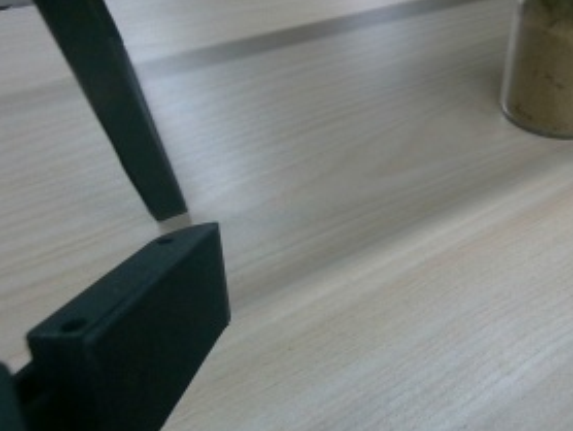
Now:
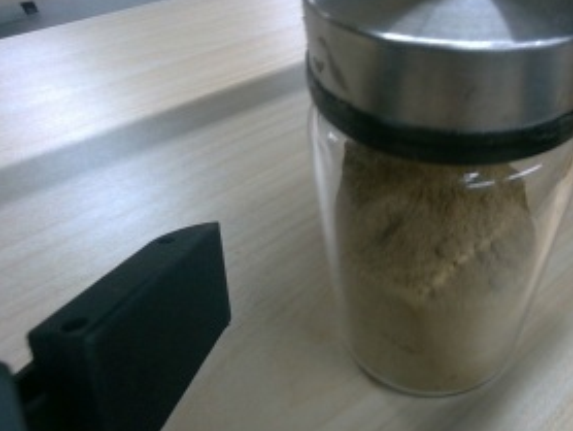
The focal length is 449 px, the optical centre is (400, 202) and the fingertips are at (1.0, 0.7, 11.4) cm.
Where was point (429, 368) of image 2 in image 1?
[567, 104]
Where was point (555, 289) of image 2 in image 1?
out of view
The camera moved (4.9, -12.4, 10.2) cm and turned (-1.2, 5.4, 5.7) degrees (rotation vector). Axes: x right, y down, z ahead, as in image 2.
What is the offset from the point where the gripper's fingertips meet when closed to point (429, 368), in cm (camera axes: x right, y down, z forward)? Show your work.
In image 1: (567, 104)
Lens distortion: small
Corrected for the turn = (567, 104) rotated by (1.2, -5.4, -5.7) degrees = (510, 83)
Parallax in y = 83 − 368 = -285 px
Pixels from centre = 83 − 202 = -119 px
Depth = (focal length × move down − pixels from centre × move ahead) / parallax = (449 × (-12.4) − (-119) × 10.2) / (-285) = (-5567.6 − (-1213.8)) / (-285) = -4353.8 / (-285) = 15.3 cm
Right of the camera = (x − centre x) × depth / focal length = (429 − 400) × 15.3 / 449 = 1.0 cm
Down from the camera = (y − centre y) × depth / focal length = (368 − 202) × 15.3 / 449 = 5.7 cm
Offset = (right, down, depth) − fingertips = (1.0, 5.7, 15.3) − (1.0, 0.7, 11.4) = (0.0, 5.0, 3.9) cm
Between the fingers? no
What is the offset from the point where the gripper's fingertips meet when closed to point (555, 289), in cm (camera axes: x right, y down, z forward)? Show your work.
In image 1: out of view, so can't triangulate
Estimated depth ≈ 20.6 cm
Right of the camera = (x − centre x) × depth / focal length = (555 − 400) × 20.6 / 449 = 7.1 cm
Down from the camera = (y − centre y) × depth / focal length = (289 − 202) × 20.6 / 449 = 4.0 cm
Offset = (right, down, depth) − fingertips = (7.1, 4.0, 20.6) − (1.0, 0.7, 11.4) = (6.1, 3.3, 9.2) cm
Between the fingers? no
